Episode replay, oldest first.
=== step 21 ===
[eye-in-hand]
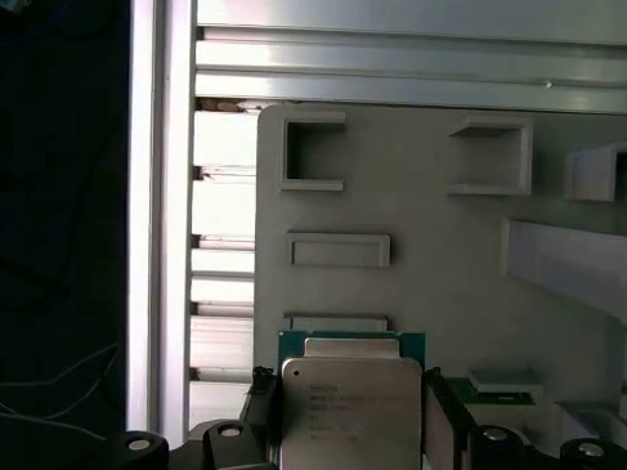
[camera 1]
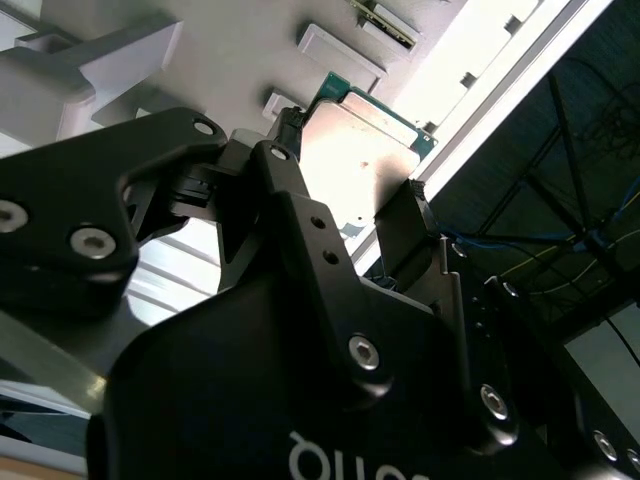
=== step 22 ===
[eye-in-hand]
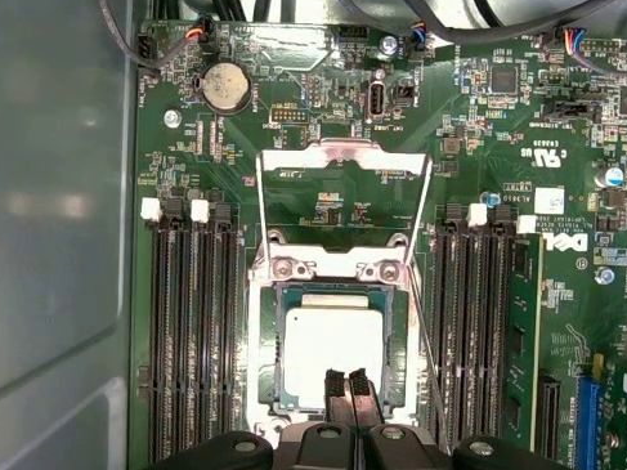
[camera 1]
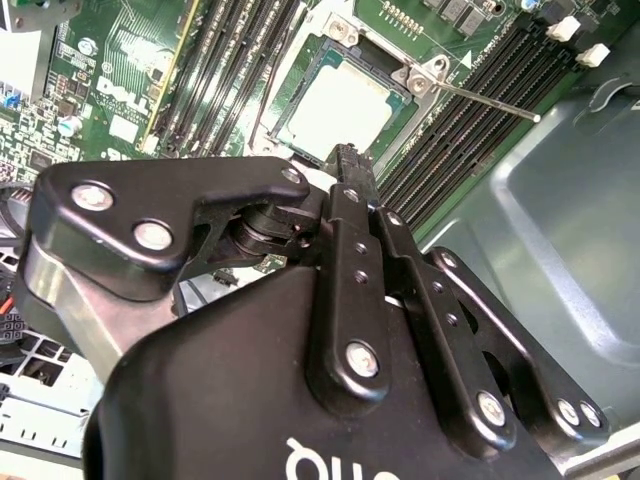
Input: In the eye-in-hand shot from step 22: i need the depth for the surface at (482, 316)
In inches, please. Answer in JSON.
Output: {"result_in": 9.0}
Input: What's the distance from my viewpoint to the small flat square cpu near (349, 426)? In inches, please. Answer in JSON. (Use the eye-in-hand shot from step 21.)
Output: {"result_in": 6.0}
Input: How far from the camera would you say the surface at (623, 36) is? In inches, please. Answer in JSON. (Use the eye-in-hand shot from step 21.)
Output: {"result_in": 11.2}
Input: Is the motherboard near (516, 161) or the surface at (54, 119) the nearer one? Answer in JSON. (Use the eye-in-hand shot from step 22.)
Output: {"result": "surface at (54, 119)"}
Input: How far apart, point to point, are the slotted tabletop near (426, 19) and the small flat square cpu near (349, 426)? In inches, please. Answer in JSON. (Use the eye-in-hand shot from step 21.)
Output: {"result_in": 9.0}
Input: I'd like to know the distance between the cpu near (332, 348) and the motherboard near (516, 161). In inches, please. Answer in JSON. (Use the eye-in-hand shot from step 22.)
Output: {"result_in": 4.6}
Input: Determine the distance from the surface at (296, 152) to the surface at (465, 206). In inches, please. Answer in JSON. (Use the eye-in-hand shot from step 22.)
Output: {"result_in": 3.1}
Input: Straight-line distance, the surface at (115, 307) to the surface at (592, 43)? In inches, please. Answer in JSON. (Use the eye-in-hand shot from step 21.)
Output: {"result_in": 42.7}
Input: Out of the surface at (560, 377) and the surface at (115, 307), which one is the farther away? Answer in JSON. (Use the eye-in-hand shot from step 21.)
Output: {"result": "surface at (115, 307)"}
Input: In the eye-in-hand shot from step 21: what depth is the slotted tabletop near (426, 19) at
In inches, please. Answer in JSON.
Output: {"result_in": 11.2}
